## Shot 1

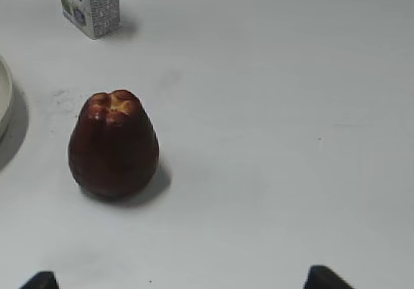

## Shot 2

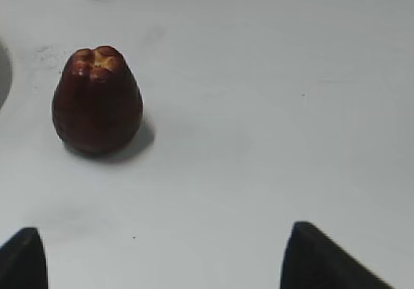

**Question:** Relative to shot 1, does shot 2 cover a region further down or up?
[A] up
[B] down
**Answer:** B

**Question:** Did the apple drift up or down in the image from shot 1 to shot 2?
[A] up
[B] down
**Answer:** A

